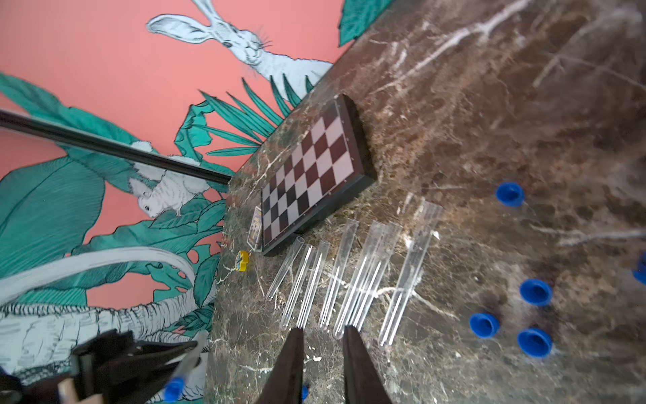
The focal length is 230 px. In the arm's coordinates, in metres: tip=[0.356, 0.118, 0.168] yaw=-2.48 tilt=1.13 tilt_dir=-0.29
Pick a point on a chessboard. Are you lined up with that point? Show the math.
Chessboard: at (308, 175)
Where the gripper would land if lowered vertically: (469, 320)
Error right in the image ≈ -0.189 m
Error up in the image ≈ 0.194 m
Image right, in the arm's axes = (cos(yaw), sin(yaw)) = (cos(-2.48), sin(-2.48)) = (-0.789, -0.614)
Image up, in the arm's axes = (-sin(yaw), cos(yaw)) = (0.614, -0.789)
Move = error right × image right + error up × image up = -0.189 × (-0.789, -0.614) + 0.194 × (0.614, -0.789) = (0.268, -0.037) m
New position = tip + move = (0.356, 0.118) + (0.268, -0.037) = (0.624, 0.081) m
Distance to move = √(0.268² + (-0.037)²) = 0.271 m
Lined up (within 0.02 m)? 0.271 ≥ 0.02, so no
